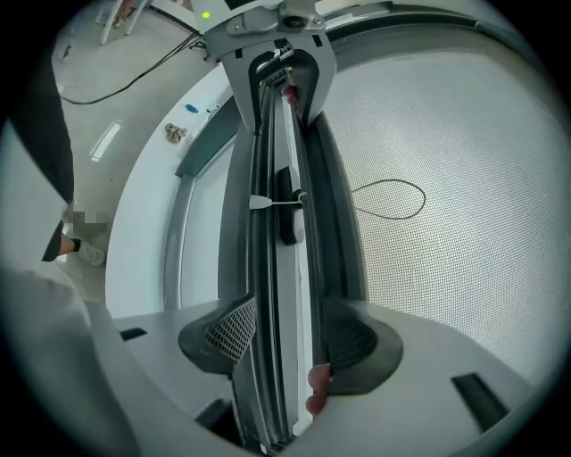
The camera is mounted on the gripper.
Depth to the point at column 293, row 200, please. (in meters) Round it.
0.17
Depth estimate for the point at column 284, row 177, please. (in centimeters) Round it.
19
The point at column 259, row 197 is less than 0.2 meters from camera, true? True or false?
True.
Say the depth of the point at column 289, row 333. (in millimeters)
146
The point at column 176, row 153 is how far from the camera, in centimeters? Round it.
62
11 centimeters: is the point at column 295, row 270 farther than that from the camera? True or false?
True.
